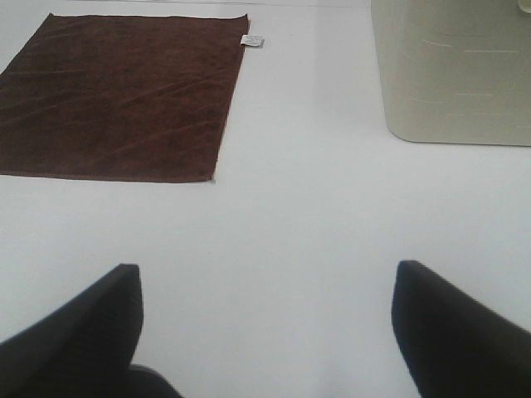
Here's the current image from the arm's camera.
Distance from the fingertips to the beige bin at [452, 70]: three hundred forty-five millimetres.
